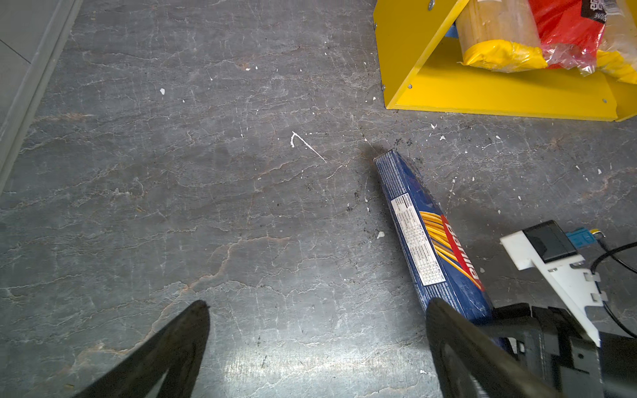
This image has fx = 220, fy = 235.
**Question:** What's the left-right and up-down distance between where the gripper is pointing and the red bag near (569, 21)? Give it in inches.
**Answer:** right 9.8 inches, up 5.0 inches

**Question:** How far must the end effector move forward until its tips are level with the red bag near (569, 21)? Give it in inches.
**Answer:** 7.8 inches

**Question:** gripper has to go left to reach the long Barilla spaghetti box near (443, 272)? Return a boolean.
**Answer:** false

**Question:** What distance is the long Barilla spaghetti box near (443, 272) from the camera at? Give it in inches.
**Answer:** 9.5 inches

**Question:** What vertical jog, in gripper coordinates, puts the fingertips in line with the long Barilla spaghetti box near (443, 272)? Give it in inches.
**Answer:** down 3.8 inches

